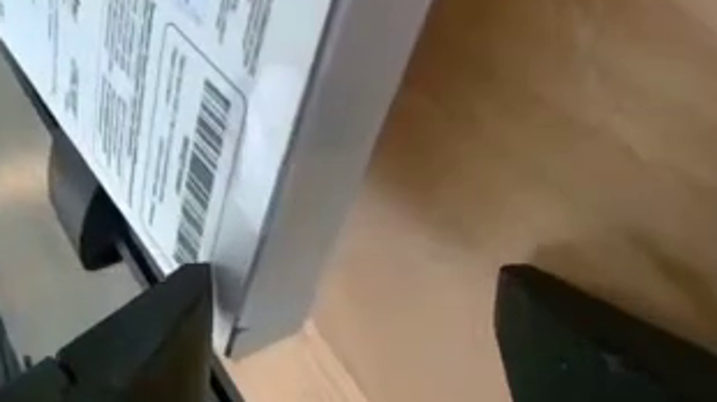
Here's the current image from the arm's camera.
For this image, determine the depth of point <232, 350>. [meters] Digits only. 0.106
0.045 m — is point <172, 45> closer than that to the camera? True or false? false
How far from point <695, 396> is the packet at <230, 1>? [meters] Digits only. 0.064
